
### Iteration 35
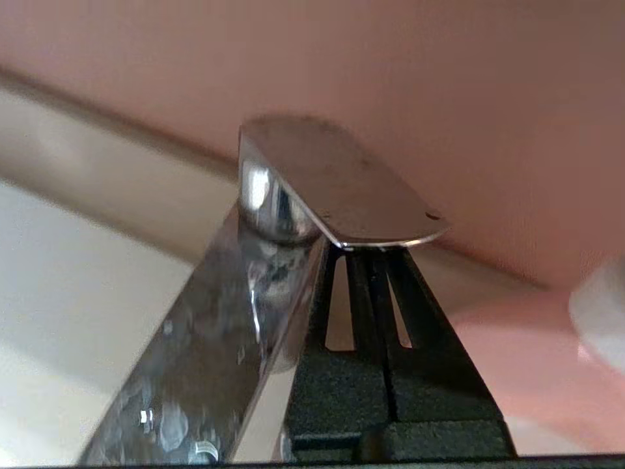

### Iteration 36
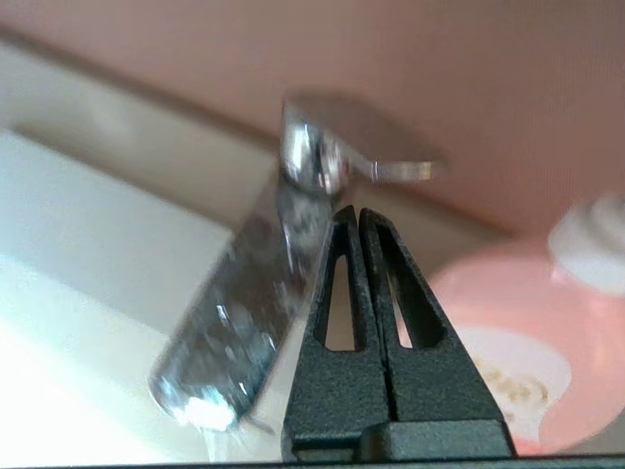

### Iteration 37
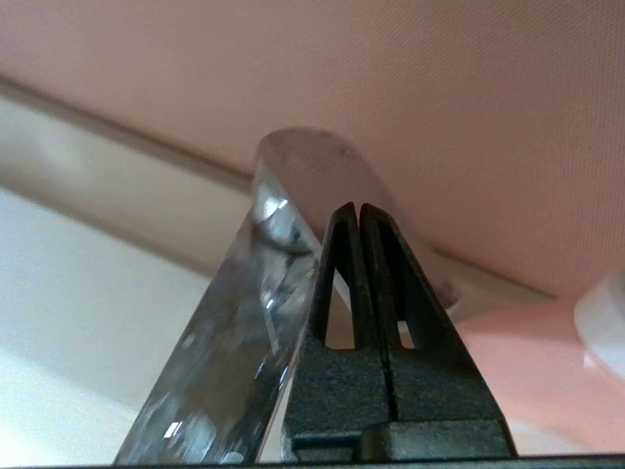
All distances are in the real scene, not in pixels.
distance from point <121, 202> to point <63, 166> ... 5.3 cm
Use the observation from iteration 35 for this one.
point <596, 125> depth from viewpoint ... 17.0 cm
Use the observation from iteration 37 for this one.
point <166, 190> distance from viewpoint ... 29.9 cm
